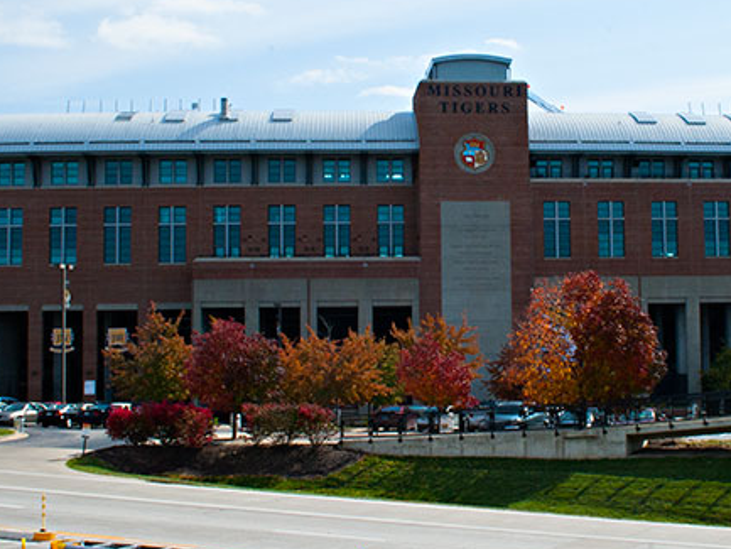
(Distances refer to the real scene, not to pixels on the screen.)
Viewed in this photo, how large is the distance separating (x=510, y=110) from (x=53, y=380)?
35.0 meters

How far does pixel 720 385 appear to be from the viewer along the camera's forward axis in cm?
6140

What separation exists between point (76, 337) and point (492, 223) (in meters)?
30.4

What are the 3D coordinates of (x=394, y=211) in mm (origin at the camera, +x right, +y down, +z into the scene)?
(1886, -4092, 73656)

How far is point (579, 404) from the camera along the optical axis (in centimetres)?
4139

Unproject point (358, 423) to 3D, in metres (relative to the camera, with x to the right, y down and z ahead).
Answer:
(-0.27, 6.28, 48.00)

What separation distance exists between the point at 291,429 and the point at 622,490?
39.7 ft

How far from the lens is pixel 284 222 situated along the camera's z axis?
73725 mm

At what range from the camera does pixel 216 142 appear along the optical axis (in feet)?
244

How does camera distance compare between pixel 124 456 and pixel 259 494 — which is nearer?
pixel 259 494

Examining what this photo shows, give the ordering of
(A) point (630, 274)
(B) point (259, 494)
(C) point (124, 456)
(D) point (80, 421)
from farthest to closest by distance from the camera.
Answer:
1. (A) point (630, 274)
2. (D) point (80, 421)
3. (C) point (124, 456)
4. (B) point (259, 494)

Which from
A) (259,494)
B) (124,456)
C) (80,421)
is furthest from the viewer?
(80,421)

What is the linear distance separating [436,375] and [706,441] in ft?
36.0

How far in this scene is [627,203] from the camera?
72.9 metres

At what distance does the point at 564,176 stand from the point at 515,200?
6.60 metres

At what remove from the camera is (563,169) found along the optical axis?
75.3 metres

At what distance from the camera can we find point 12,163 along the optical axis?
76.0 meters

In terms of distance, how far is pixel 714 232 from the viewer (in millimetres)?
73161

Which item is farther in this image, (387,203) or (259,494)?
(387,203)

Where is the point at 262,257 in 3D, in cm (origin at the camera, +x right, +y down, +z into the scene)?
(-650, -109, 7226)

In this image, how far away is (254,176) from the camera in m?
74.9

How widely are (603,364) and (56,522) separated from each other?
2149 cm
